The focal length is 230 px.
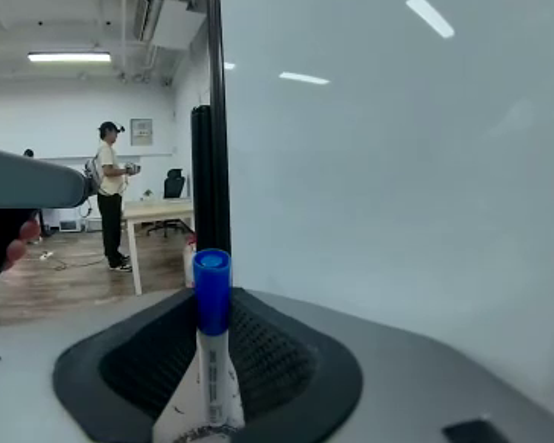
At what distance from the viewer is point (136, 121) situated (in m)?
3.413

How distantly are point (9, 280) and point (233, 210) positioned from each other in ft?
10.659

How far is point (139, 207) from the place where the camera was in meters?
2.093

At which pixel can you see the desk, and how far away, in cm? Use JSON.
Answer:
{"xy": [163, 209], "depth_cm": 200.9}

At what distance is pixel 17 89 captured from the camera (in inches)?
75.29

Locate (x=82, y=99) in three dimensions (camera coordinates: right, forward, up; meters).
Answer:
(-3.377, 2.720, 2.090)

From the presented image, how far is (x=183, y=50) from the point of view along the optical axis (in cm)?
281.1

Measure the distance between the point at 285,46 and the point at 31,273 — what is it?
335.9 centimetres

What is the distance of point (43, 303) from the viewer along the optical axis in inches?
56.06

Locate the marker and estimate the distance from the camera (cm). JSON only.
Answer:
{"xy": [207, 352], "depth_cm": 11.5}

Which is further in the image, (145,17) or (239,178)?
(145,17)

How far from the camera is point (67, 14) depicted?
1.421m

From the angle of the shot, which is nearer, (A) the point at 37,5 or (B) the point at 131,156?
(A) the point at 37,5

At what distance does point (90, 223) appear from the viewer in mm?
3220

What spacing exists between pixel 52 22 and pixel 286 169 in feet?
14.002

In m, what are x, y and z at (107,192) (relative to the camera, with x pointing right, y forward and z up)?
(-1.704, 1.904, 0.238)

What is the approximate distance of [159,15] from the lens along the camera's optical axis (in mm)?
1621

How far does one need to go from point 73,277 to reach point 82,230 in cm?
181.8

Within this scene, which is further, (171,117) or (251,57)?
(171,117)
